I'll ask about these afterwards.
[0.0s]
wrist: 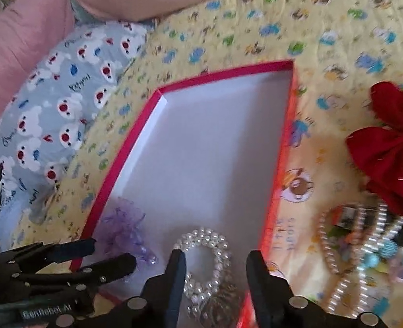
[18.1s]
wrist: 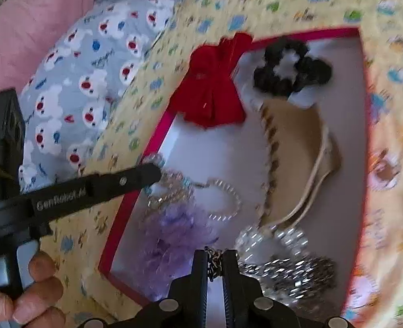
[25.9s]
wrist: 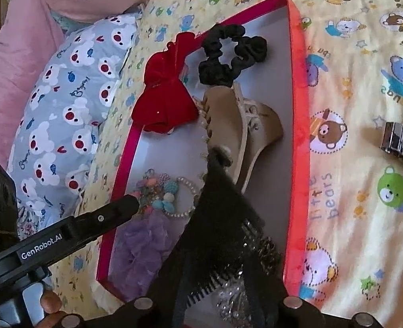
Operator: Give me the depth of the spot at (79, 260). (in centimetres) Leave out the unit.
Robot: 35.3
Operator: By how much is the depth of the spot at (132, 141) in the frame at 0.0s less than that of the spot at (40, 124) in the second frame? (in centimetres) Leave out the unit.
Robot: 7.4
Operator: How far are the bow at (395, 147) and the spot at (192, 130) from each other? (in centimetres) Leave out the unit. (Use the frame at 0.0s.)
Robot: 22.2
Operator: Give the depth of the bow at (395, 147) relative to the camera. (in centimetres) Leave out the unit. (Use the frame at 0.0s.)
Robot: 13.8
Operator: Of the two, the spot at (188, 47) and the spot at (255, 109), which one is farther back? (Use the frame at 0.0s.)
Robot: spot at (188, 47)
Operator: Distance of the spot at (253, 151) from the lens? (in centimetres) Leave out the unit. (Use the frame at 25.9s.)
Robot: 15.0
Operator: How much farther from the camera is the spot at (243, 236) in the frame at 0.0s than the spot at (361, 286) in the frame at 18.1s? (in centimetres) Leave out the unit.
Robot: 8.1
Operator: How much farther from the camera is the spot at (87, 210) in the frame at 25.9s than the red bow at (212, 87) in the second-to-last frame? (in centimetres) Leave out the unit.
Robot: 15.5
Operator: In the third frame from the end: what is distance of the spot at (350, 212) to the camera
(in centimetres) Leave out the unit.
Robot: 15.3
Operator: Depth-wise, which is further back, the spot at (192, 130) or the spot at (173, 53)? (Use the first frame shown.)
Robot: spot at (173, 53)
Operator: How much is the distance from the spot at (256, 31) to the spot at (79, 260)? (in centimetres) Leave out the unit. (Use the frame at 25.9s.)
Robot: 41.3
